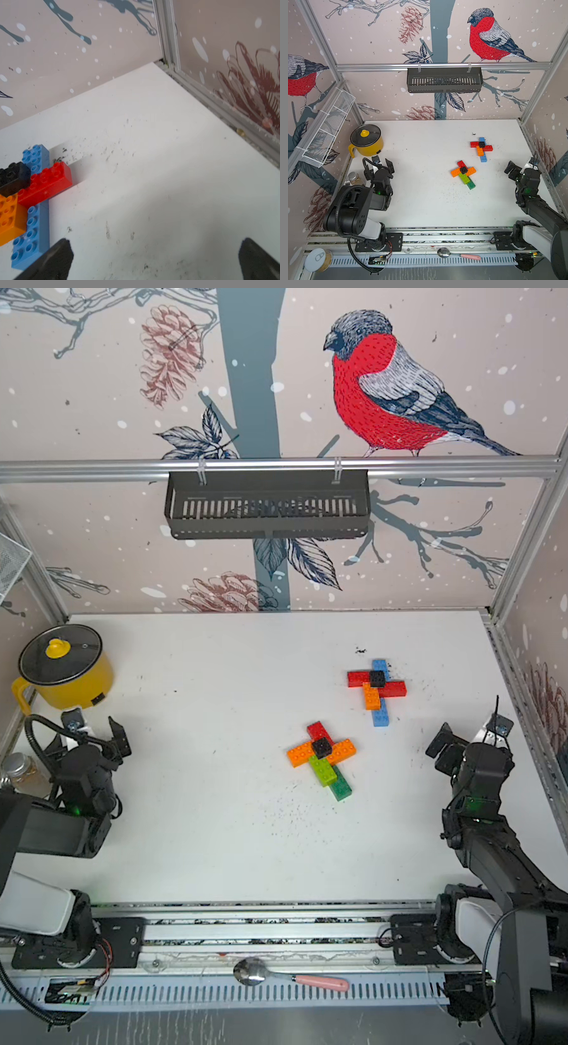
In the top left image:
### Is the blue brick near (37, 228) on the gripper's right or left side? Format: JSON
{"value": "left"}

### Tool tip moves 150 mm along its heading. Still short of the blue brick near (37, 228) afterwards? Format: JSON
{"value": false}

